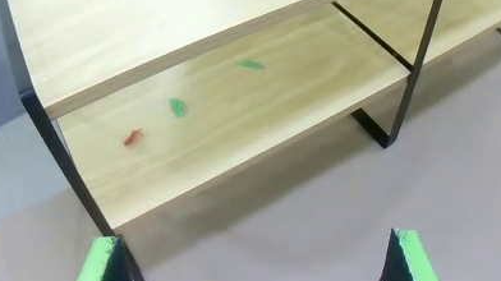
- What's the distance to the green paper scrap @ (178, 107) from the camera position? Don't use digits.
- fifty-two centimetres
